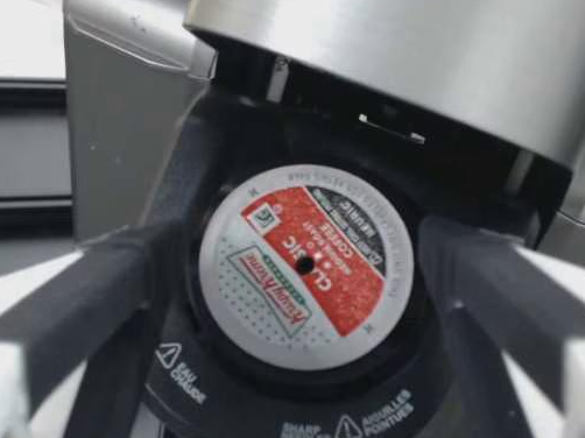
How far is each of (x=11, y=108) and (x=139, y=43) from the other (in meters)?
0.46

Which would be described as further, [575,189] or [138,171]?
[138,171]

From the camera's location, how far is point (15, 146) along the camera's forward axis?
2.034 feet

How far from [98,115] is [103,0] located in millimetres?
42

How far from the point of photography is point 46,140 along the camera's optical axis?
63.6 centimetres

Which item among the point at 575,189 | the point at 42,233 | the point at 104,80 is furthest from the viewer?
the point at 42,233

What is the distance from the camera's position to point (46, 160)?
615mm

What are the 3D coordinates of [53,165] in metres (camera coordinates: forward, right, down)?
(0.612, -0.197, -0.044)

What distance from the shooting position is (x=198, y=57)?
0.24m

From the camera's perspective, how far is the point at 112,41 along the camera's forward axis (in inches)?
9.81

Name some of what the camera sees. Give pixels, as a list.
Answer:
- coffee capsule [308, 260]
- dull black plastic capsule container [270, 416]

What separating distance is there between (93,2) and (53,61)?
52.6 cm

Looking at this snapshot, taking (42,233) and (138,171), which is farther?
(42,233)

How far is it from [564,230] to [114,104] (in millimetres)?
157

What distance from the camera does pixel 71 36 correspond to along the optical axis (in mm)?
255

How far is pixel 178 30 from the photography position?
24.1 cm

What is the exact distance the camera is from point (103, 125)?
0.889 ft

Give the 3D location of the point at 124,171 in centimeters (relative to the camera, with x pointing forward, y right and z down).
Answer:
(27.8, -6.3, -1.8)
